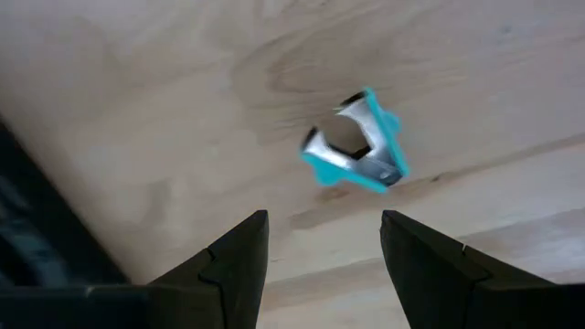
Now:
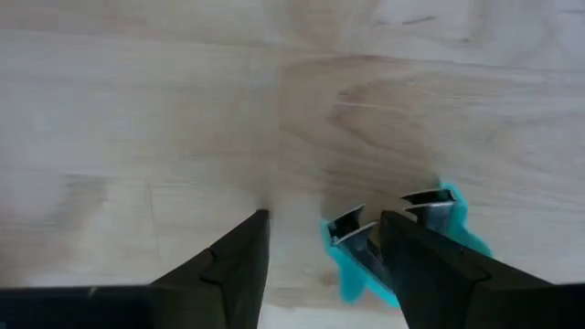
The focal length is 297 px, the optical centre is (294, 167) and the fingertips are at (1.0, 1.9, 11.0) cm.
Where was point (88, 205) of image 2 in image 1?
[163, 199]
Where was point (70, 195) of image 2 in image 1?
[155, 196]
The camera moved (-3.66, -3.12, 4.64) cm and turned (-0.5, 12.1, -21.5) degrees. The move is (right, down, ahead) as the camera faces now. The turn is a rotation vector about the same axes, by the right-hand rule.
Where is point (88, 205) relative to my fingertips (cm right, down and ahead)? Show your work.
Match in image 1: (163, 199)
Lens distortion: small
With the camera's turn undone = (163, 199) rotated by (0.5, -12.1, 21.5) degrees = (78, 131)
Disparity in y = 131 - 205 = -74 px
Pixels from centre = 131 - 167 = -36 px
Depth = (focal length * move down - pixels from centre * move ahead) / disparity = (297 * (-3.12) - (-36) * 4.64) / (-74) = (-926.64 - (-167.04)) / (-74) = -759.6 / (-74) = 10.3 cm
Right of the camera: about -7.3 cm
Down from the camera: about 1.3 cm
Offset = (right, down, depth) - fingertips = (-7.3, 1.3, 10.3) - (1.0, 1.9, 11.0) = (-8.3, -0.6, -0.7) cm
Would the fingertips close on that exact spot? no
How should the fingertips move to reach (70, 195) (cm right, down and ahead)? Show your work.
Match in image 1: (155, 196)
Lens distortion: small
With the camera's turn undone = (155, 196) rotated by (0.5, -12.1, 21.5) degrees = (70, 124)
Disparity in y = 124 - 195 = -71 px
Pixels from centre = 124 - 167 = -43 px
Depth = (focal length * move down - pixels from centre * move ahead) / disparity = (297 * (-3.12) - (-43) * 4.64) / (-71) = (-926.64 - (-199.52)) / (-71) = -727.12 / (-71) = 10.2 cm
Right of the camera = (x - centre x) * depth / focal length = (70 - 294) * 10.2 / 297 = -7.7 cm
Down from the camera = (y - centre y) * depth / focal length = (195 - 167) * 10.2 / 297 = 1.0 cm
Offset = (right, down, depth) - fingertips = (-7.7, 1.0, 10.2) - (1.0, 1.9, 11.0) = (-8.7, -0.9, -0.8) cm
Would the fingertips close on that exact spot? no
